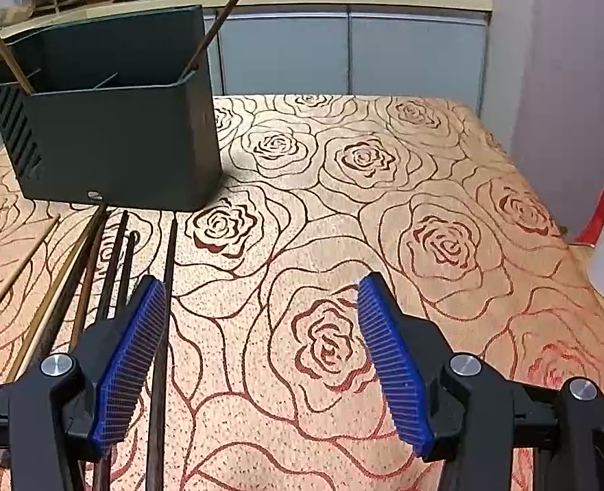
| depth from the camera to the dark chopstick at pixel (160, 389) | 21.2 cm. |
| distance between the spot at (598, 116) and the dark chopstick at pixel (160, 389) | 101.6 cm. |
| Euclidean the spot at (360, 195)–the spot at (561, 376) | 22.7 cm. |
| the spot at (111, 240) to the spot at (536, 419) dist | 31.9 cm. |
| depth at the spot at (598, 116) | 77.1 cm. |
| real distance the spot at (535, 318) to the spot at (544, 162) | 78.7 cm. |
